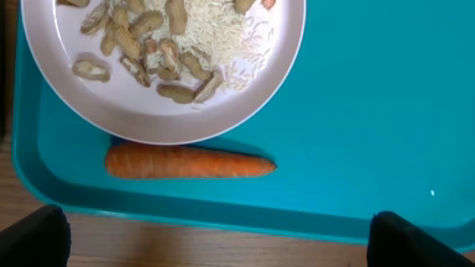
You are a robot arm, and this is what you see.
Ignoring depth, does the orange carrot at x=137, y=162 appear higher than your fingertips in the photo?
yes

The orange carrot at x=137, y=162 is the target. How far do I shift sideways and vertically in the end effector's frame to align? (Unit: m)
0.058 to the left, then 0.104 down

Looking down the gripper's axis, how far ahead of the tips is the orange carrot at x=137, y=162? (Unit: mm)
162

